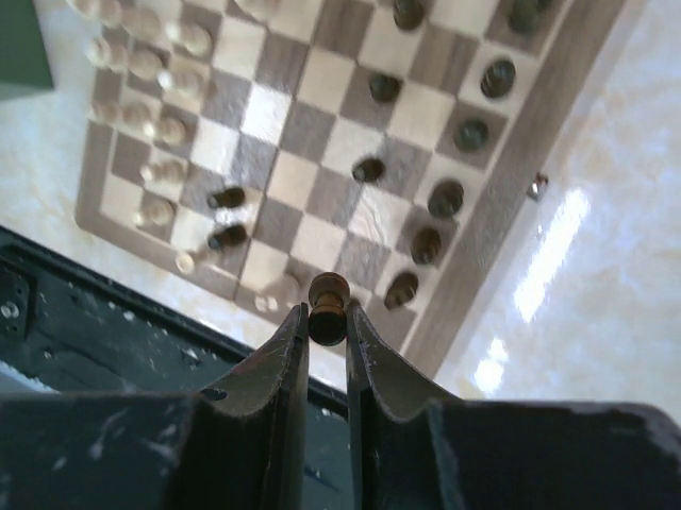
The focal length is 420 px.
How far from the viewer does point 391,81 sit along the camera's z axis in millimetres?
213

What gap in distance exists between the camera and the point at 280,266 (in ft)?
0.91

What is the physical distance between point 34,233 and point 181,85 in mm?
226

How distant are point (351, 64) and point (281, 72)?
0.141 feet

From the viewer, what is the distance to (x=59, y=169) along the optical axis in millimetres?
339

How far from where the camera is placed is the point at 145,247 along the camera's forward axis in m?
0.30

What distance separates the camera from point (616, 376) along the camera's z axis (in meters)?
0.26

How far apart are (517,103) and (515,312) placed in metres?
0.13

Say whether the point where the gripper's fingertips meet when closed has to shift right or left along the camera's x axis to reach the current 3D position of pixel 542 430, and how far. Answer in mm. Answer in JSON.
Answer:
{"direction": "right", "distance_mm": 19}

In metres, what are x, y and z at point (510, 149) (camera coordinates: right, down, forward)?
(0.091, -0.059, 0.223)

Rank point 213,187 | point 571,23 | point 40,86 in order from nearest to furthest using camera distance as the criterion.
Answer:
point 571,23 < point 213,187 < point 40,86

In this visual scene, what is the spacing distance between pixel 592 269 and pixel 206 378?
0.29m

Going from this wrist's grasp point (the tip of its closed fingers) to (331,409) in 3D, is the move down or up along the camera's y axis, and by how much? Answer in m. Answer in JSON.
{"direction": "down", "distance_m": 0.097}

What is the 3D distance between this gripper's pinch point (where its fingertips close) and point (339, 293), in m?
0.01

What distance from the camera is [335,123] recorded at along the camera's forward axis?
244mm

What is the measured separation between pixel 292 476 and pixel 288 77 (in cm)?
22.6

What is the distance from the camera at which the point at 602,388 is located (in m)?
0.26

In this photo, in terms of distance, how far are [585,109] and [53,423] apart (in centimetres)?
27.2

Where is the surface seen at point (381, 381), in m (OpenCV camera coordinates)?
(0.008, 0.024, 0.081)

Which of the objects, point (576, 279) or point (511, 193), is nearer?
point (511, 193)

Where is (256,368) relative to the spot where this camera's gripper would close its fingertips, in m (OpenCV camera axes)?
(-0.014, 0.003, -0.061)

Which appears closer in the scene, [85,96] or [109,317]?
[85,96]

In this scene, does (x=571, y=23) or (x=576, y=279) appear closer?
(x=571, y=23)

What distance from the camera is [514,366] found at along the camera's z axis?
275 mm

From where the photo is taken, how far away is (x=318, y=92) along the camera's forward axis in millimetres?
242

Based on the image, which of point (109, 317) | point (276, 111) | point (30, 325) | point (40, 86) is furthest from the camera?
point (30, 325)

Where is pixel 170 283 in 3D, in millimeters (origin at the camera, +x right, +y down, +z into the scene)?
(-137, 20, 335)
